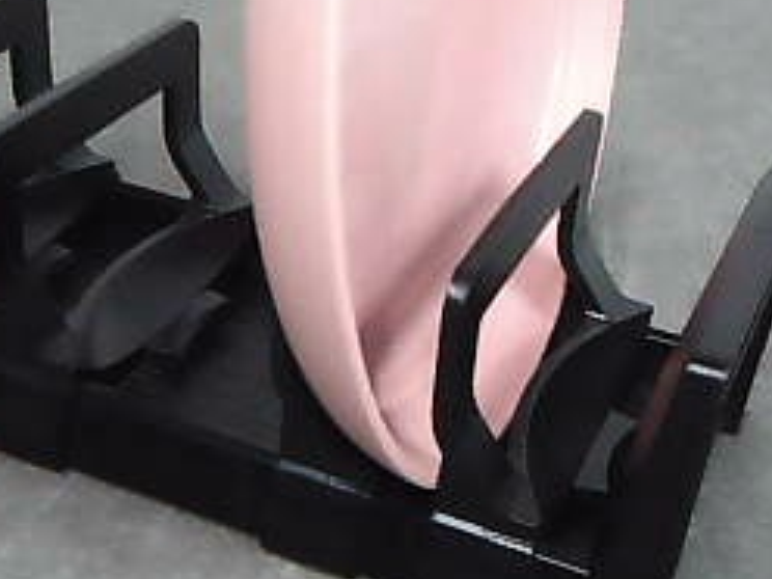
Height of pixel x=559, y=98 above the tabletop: 6.4 centimetres.
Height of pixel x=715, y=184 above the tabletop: 0.0 centimetres.
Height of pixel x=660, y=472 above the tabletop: 5.1 centimetres.
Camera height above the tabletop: 21.0 centimetres.
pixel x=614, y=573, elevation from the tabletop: 2.5 centimetres.
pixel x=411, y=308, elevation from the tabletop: 3.9 centimetres.
